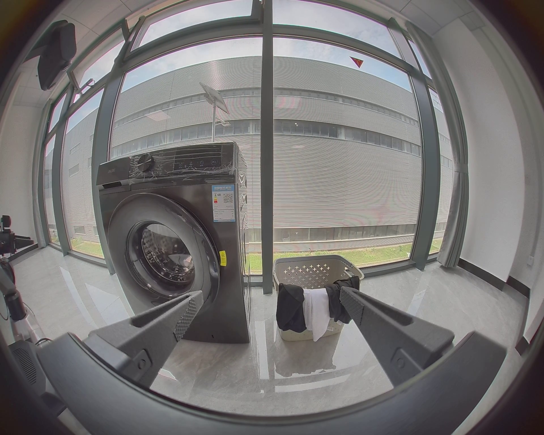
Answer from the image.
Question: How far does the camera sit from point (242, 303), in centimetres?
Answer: 49.3 centimetres

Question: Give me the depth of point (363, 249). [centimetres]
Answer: 106.2 centimetres

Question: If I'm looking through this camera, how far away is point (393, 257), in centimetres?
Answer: 109.9 centimetres

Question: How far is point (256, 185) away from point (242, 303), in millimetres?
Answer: 635 millimetres

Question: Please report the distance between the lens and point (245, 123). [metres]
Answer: 0.865 metres

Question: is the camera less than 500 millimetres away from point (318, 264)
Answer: No

